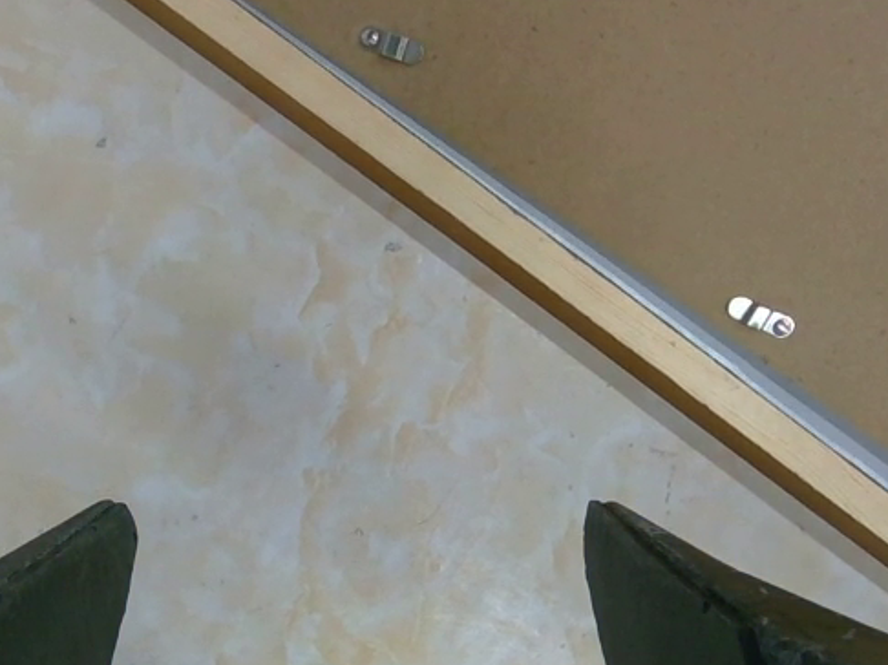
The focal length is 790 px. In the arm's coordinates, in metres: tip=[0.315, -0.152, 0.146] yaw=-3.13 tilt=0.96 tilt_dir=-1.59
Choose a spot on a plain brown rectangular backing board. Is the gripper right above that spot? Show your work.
Plain brown rectangular backing board: at (824, 145)
Where the gripper would land: (343, 506)
Error right in the picture ≈ 0.162 m
Error up in the picture ≈ 0.122 m
Picture right, in the arm's axes = (cos(yaw), sin(yaw)) = (cos(-3.13), sin(-3.13)) = (-1.000, -0.012)
Picture up, in the arm's axes = (-sin(yaw), cos(yaw)) = (0.012, -1.000)
Move = error right × picture right + error up × picture up = 0.162 × (-1.000, -0.012) + 0.122 × (0.012, -1.000) = (-0.161, -0.124) m
Goal = tip + move = (0.315, -0.152) + (-0.161, -0.124) = (0.154, -0.276) m
Length of the move = √((-0.161)² + (-0.124)²) = 0.203 m
Lined up (within 0.02 m)? 0.203 ≥ 0.02, so no
